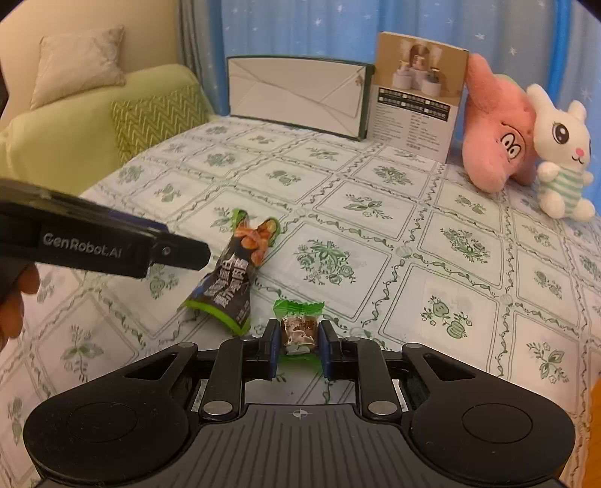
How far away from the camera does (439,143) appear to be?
349mm

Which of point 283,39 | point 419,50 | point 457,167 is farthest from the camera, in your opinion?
point 283,39

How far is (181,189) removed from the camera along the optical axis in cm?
29.4

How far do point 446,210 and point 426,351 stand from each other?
0.757 feet

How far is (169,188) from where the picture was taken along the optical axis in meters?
0.30

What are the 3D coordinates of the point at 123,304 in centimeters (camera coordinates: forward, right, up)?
(18.1, -13.3, -3.3)

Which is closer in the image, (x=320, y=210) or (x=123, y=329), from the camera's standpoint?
(x=123, y=329)

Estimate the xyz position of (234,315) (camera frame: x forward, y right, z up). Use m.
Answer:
(0.159, -0.037, -0.032)

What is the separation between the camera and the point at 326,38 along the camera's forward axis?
62.6cm

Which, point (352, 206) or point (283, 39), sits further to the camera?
point (283, 39)

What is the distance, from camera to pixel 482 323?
169mm

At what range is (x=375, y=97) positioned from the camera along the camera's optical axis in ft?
1.18

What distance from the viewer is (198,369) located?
85 millimetres

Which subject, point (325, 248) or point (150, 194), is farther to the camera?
point (150, 194)

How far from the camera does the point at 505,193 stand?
0.31 meters

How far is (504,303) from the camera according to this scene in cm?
18.0

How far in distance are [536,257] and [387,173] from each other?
0.664 feet

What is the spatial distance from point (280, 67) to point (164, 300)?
0.40 m

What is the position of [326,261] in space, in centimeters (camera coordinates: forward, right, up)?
(21.5, 2.1, -0.1)

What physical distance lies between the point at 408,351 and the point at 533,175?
1.399 feet

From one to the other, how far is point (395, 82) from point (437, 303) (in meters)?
0.32

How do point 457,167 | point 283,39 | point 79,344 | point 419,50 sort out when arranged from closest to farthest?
point 79,344, point 419,50, point 457,167, point 283,39

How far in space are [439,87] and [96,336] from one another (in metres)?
0.47
